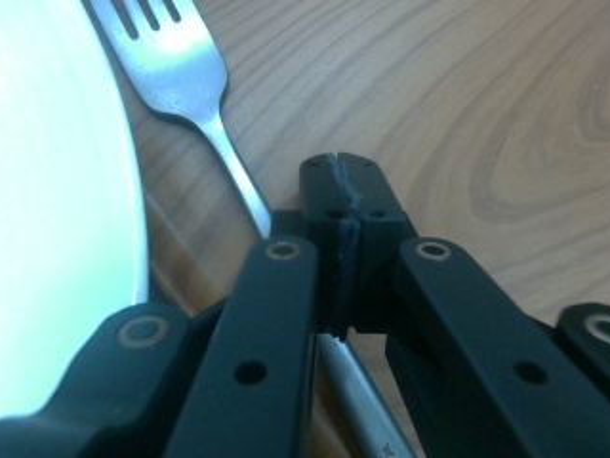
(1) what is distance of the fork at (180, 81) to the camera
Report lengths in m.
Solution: About 0.105 metres.
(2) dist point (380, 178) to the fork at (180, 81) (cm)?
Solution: It comes to 5.6 centimetres.
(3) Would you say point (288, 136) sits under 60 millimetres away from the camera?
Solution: Nope.
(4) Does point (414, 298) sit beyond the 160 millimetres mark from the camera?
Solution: Nope.
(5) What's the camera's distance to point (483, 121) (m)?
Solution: Somewhere near 0.121 metres.
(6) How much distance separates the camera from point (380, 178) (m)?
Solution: About 0.096 metres.
